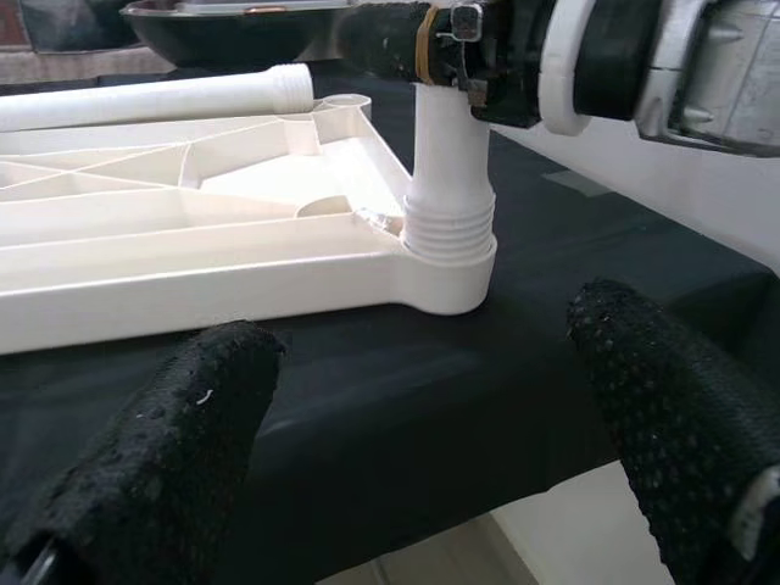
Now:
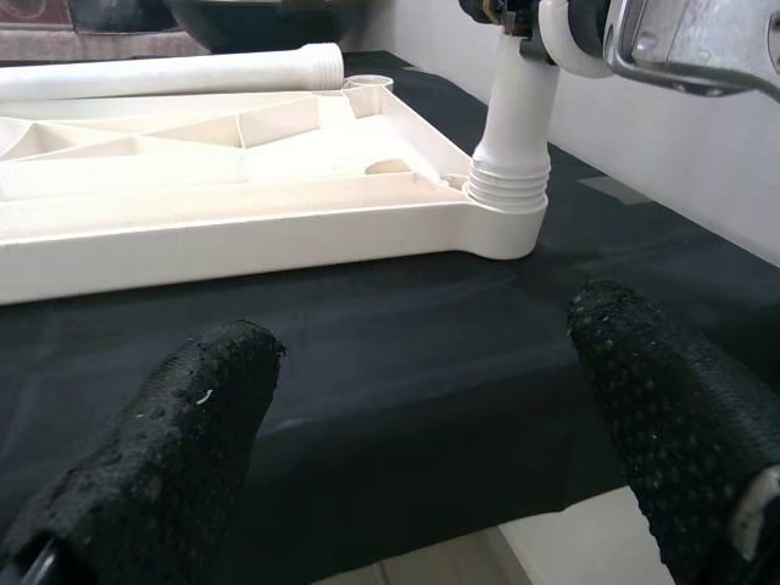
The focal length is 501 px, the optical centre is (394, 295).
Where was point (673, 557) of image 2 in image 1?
on the gripper
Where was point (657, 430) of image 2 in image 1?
on the gripper
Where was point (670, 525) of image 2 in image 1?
on the gripper
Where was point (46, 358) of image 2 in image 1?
out of view
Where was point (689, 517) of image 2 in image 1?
on the gripper
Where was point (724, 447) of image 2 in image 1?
on the gripper
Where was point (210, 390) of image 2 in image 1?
on the gripper
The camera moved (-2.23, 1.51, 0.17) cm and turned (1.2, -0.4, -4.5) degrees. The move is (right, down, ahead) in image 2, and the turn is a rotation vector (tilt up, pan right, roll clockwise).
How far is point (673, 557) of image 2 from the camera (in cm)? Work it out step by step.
Same point in image 1: it moves with the camera, so can't triangulate
Depth ≈ 6.8 cm
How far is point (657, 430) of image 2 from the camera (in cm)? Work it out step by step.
Same point in image 1: it moves with the camera, so can't triangulate
Depth ≈ 7.0 cm
